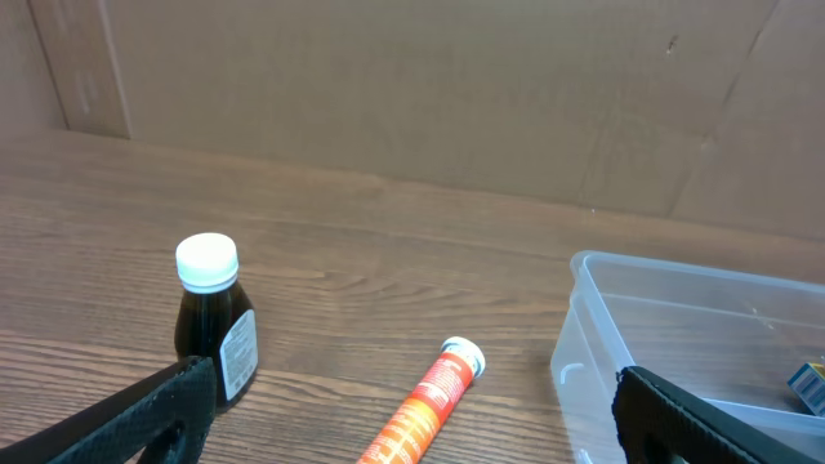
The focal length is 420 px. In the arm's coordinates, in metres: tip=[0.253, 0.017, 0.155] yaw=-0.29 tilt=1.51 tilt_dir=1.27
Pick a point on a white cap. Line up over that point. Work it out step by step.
White cap: at (208, 253)
Spot straight below the gripper: below the picture
Error right in the picture ≈ -0.099 m
Error up in the picture ≈ 0.115 m
Picture right, in the arm's axes = (cos(yaw), sin(yaw)) = (cos(-0.29), sin(-0.29)) = (0.958, -0.286)
Picture up, in the arm's axes = (-sin(yaw), cos(yaw)) = (0.286, 0.958)
Move = error right × picture right + error up × picture up = -0.099 × (0.958, -0.286) + 0.115 × (0.286, 0.958) = (-0.062, 0.138) m
Target = tip + move = (0.253, 0.017) + (-0.062, 0.138) = (0.191, 0.155) m
Distance to move = √((-0.062)² + 0.138²) = 0.151 m
Lined up before the move (within 0.02 m)? 0.151 ≥ 0.02, so no
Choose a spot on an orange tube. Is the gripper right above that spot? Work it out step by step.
Orange tube: at (400, 445)
Spot straight below the gripper: below the picture
Error right in the picture ≈ 0.014 m
Error up in the picture ≈ 0.073 m
Picture right, in the arm's axes = (cos(yaw), sin(yaw)) = (cos(-0.29), sin(-0.29)) = (0.958, -0.286)
Picture up, in the arm's axes = (-sin(yaw), cos(yaw)) = (0.286, 0.958)
Move = error right × picture right + error up × picture up = 0.014 × (0.958, -0.286) + 0.073 × (0.286, 0.958) = (0.034, 0.066) m
Target = tip + move = (0.253, 0.017) + (0.034, 0.066) = (0.287, 0.083) m
Distance to move = √(0.034² + 0.066²) = 0.074 m
Lined up (within 0.02 m)? 0.074 ≥ 0.02, so no
